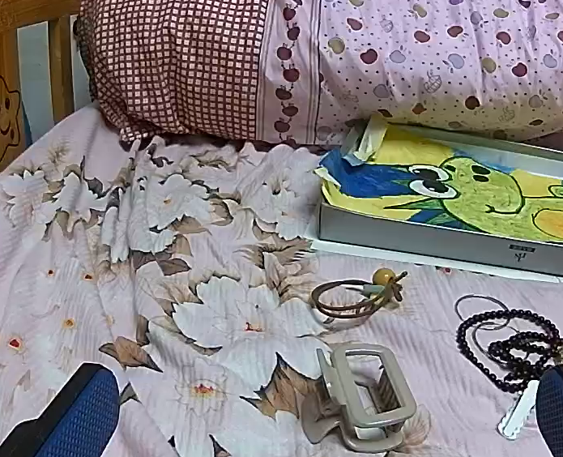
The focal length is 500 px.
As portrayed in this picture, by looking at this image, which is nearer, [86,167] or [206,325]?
[206,325]

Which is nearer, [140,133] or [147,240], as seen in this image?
[147,240]

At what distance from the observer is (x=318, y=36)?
544 mm

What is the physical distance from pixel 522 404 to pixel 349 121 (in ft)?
1.354

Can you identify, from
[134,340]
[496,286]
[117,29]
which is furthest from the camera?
[117,29]

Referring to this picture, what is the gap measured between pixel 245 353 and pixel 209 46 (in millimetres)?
390

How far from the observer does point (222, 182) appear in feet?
1.806

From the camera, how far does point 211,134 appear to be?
2.212 ft

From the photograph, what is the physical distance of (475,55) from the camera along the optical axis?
1.762ft

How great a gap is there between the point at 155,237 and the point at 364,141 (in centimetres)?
28.4

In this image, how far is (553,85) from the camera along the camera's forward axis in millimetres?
518

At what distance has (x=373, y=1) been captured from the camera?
564 millimetres

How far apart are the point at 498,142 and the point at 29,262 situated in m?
0.549

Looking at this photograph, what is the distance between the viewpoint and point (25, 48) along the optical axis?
118.2 cm

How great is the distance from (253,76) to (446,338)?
14.83 inches

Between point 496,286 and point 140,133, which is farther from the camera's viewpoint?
point 140,133

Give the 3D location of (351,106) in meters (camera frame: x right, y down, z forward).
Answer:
(0.082, -0.146, 0.578)

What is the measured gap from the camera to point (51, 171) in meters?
0.484

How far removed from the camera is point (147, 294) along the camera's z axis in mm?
335

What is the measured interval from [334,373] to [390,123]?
420 mm

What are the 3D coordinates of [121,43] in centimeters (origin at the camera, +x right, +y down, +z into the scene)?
(-20.2, -22.9, 56.9)

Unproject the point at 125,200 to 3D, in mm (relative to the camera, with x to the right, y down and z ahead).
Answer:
(-148, -26, 456)

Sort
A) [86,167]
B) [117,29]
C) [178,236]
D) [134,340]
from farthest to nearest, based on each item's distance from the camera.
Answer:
[117,29], [86,167], [178,236], [134,340]
